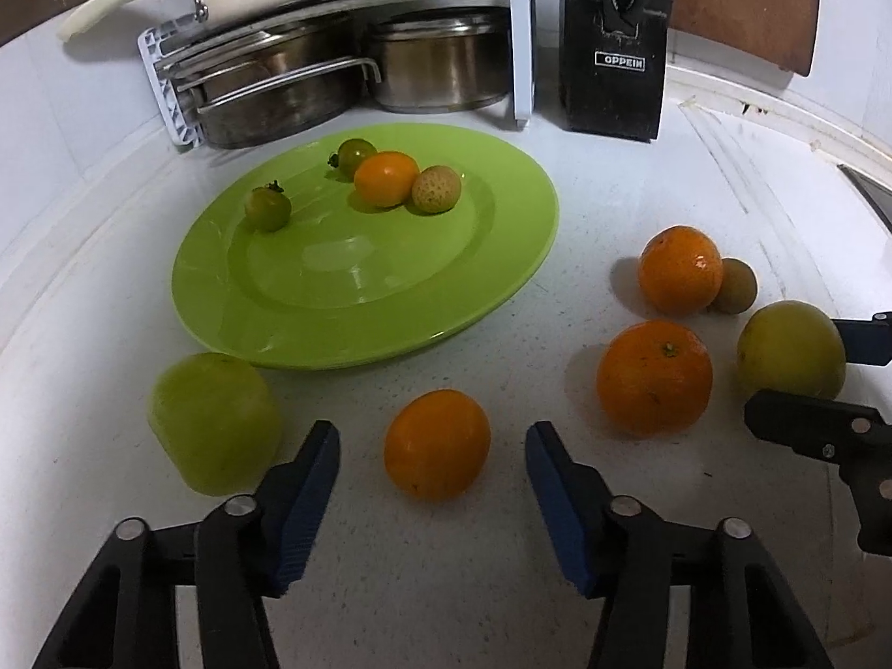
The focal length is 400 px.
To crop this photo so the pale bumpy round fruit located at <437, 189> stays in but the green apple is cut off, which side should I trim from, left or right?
left
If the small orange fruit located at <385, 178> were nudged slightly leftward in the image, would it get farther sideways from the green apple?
no
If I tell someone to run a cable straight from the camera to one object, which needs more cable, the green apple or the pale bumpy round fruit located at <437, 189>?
the pale bumpy round fruit
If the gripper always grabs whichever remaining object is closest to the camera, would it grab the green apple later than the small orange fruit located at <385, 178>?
no
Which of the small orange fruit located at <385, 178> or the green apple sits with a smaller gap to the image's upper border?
the small orange fruit
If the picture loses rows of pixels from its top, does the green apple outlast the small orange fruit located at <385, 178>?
yes
